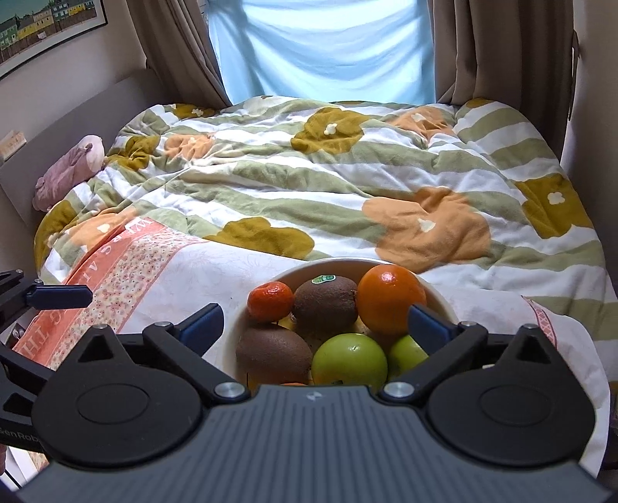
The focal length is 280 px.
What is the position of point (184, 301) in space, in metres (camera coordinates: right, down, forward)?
(-0.152, 0.075, 0.311)

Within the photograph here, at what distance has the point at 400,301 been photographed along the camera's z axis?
203 millimetres

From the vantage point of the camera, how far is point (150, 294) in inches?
12.86

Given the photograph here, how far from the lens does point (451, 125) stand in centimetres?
91.6

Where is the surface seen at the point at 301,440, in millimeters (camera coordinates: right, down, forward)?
(-2, 37, 43)

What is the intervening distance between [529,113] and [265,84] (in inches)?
52.38

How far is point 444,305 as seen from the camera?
217 mm

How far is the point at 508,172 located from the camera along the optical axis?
67.5 centimetres

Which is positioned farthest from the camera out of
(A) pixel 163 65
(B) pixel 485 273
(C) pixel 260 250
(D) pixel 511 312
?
(A) pixel 163 65

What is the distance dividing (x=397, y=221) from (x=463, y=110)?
0.652 meters

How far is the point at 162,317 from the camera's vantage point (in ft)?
0.977

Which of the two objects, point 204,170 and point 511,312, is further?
point 204,170

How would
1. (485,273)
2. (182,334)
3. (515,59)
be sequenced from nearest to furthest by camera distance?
(182,334) → (485,273) → (515,59)

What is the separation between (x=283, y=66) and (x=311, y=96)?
22.5cm

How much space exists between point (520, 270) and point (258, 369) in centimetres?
48.9

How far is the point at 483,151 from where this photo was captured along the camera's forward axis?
75.5 centimetres

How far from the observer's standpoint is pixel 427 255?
0.522m

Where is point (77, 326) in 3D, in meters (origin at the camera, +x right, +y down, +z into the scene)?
(-0.341, 0.129, 0.298)

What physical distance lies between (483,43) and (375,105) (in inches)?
20.69

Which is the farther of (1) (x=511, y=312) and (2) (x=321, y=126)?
(2) (x=321, y=126)

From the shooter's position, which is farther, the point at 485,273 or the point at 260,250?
the point at 260,250

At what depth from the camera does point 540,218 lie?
517mm

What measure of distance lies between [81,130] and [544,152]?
1.833 meters
